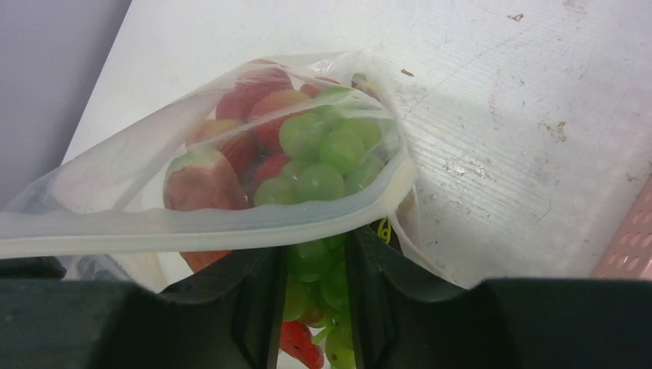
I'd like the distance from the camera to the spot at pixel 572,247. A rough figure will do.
24 centimeters, roughly.

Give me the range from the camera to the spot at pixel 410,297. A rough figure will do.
It's 6 centimeters away.

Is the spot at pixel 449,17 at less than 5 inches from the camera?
Nope

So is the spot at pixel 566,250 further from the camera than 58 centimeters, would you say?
Nope

